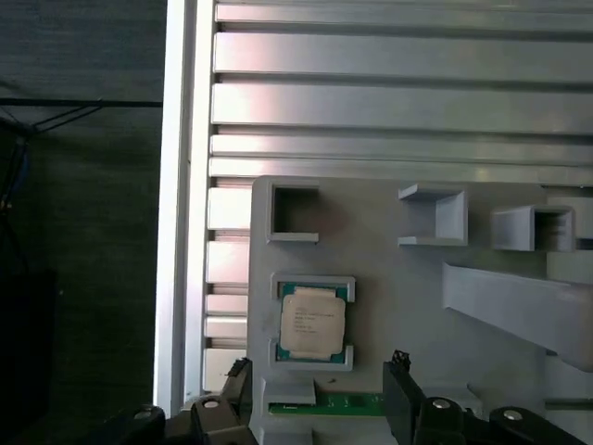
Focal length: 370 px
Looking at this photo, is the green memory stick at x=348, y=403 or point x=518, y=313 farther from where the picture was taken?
The green memory stick at x=348, y=403 is further away.
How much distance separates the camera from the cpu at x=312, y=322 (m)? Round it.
Maybe 0.25m.
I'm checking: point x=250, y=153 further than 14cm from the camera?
Yes.
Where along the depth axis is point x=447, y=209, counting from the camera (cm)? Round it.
About 25cm.
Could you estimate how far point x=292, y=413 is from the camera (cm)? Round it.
24cm.
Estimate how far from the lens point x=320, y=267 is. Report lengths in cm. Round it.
About 27cm.
